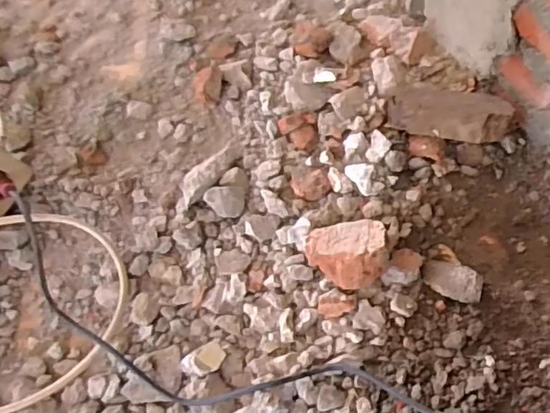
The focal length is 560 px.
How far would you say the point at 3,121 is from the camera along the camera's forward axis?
0.865 m

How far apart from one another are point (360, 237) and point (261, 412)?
0.219 metres

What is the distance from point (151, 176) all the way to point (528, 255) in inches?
20.31

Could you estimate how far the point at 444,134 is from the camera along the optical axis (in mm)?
680

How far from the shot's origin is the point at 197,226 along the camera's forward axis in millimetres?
730

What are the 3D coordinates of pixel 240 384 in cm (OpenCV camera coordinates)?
(-3.5, 20.9, 65.0)

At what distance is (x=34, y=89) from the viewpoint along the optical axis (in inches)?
35.82

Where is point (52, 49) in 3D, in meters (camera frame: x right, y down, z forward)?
(-0.311, -0.223, 0.944)

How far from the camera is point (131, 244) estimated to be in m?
0.765

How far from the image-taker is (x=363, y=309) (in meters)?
0.623

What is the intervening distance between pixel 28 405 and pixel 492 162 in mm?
627

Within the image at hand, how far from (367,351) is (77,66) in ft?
2.018

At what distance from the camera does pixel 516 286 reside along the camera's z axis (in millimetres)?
641

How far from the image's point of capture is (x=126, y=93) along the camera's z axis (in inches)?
34.73

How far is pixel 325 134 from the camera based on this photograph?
30.07 inches

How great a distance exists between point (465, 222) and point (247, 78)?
0.376 meters

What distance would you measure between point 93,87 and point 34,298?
323 mm

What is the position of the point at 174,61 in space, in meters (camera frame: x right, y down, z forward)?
(-0.134, -0.207, 0.904)
